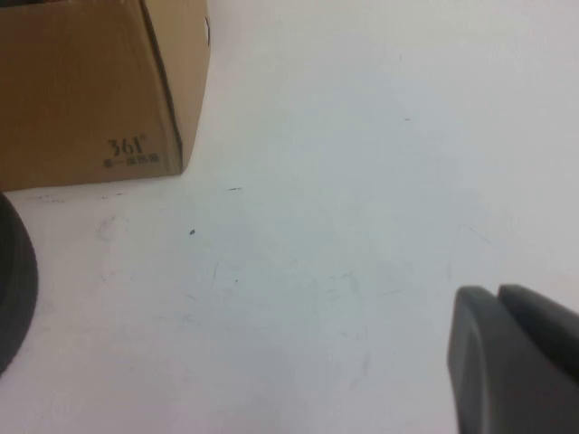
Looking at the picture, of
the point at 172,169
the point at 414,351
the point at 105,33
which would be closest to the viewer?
the point at 414,351

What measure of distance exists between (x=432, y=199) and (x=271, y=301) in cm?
12.8

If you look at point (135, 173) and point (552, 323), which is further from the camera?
point (135, 173)

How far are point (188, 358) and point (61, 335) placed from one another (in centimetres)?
7.1

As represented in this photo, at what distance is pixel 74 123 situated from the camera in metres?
0.35

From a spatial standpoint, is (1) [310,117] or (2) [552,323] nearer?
(2) [552,323]

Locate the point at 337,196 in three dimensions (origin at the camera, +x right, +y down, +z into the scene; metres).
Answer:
(0.037, -0.018, 0.356)

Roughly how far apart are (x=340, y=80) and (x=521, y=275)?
0.25 meters

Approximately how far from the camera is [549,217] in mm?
326

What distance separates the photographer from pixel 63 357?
0.907ft

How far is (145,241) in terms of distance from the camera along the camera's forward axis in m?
0.34

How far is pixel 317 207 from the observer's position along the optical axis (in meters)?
0.35

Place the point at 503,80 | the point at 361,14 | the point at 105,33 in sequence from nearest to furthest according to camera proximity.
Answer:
the point at 105,33 → the point at 503,80 → the point at 361,14

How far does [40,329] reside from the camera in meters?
0.29

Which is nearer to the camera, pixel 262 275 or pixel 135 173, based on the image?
pixel 262 275

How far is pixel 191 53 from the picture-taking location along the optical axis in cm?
41.9

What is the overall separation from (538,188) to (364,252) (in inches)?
4.91

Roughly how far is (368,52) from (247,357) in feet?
1.13

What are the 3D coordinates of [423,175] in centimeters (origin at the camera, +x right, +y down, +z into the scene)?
(9.5, -3.2, 36.5)

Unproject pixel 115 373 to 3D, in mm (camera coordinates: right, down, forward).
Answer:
(-81, 73, 266)

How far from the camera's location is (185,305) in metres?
0.30

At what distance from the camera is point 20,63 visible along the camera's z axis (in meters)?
0.33

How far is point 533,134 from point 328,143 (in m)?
0.14
